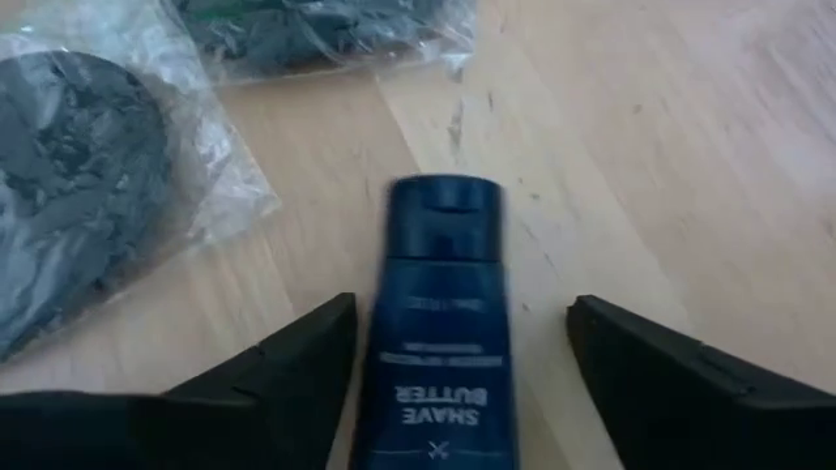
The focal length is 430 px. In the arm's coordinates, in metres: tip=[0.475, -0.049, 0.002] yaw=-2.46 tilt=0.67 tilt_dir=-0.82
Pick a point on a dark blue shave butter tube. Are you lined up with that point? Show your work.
Dark blue shave butter tube: pixel (442, 325)
Where the gripper would land if lowered straight down: (461, 310)
Gap right in the picture ≈ -0.005 m
Gap up in the picture ≈ -0.006 m
Picture right, in the arm's axes = (cos(yaw), sin(yaw)) = (cos(-2.46), sin(-2.46)) = (-0.777, -0.630)
Picture up, in the arm's axes = (-sin(yaw), cos(yaw)) = (0.630, -0.777)
Move = gap right × picture right + gap up × picture up = -0.005 × (-0.777, -0.630) + (-0.006) × (0.630, -0.777) = (0.000, 0.008) m
Goal = tip + move = (0.475, -0.049) + (0.000, 0.008) = (0.475, -0.041) m
Length of the move = √(0.000² + 0.008²) = 0.008 m
Lined up (within 0.02 m)? 0.008 < 0.02, so yes
